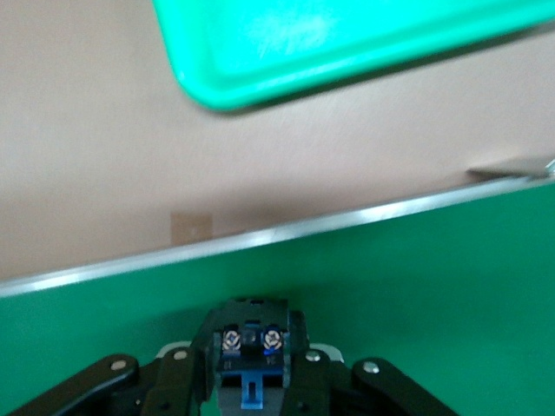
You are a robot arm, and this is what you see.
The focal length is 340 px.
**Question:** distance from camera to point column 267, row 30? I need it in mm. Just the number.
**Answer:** 207

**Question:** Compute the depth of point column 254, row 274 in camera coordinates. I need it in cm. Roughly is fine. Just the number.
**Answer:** 16

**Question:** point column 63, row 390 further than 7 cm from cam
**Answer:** yes

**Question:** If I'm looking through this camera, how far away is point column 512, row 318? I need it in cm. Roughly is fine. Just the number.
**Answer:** 15

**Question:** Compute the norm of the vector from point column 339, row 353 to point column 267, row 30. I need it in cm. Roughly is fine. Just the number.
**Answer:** 19

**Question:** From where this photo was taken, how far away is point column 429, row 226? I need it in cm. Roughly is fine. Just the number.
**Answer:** 15

